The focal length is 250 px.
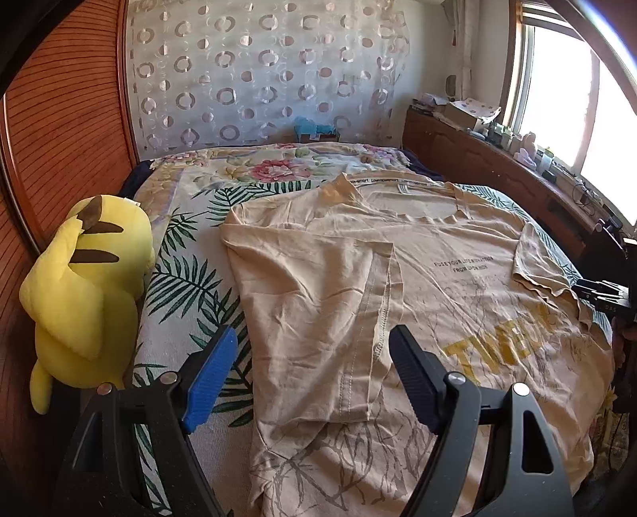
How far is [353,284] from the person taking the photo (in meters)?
0.218

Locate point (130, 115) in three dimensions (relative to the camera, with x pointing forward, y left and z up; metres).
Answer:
(0.707, 0.807, 0.679)

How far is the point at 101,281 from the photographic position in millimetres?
290

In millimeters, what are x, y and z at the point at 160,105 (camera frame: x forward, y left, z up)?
(1316, 1167, 1248)

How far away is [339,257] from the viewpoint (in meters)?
0.242

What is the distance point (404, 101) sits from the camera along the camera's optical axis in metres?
1.758

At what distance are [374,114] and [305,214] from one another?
2060 millimetres

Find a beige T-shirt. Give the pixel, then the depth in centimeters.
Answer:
[438,286], 22.7 centimeters

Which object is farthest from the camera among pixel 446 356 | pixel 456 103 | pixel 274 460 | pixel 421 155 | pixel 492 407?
pixel 421 155

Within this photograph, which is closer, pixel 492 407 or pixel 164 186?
pixel 492 407

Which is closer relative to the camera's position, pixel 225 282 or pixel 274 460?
pixel 274 460

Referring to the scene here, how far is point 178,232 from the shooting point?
0.262 m

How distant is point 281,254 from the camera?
0.241m

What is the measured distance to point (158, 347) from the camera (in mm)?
162

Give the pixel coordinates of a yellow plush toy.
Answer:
(84,286)

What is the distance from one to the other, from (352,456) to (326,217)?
0.246 meters

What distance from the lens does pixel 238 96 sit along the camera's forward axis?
147.2cm

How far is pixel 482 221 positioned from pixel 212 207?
0.409m

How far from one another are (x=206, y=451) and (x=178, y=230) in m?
0.241
